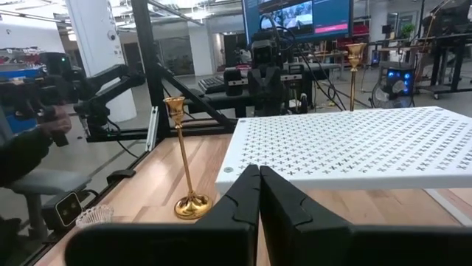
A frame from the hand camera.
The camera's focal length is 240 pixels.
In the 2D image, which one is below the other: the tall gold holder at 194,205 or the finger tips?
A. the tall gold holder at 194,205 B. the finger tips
A.
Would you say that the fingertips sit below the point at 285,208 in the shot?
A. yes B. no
B.
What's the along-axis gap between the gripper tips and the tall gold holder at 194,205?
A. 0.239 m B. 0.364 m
A.
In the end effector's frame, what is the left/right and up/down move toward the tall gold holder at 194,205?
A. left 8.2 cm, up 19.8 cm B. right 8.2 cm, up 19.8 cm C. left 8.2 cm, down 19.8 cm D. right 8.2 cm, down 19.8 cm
C.
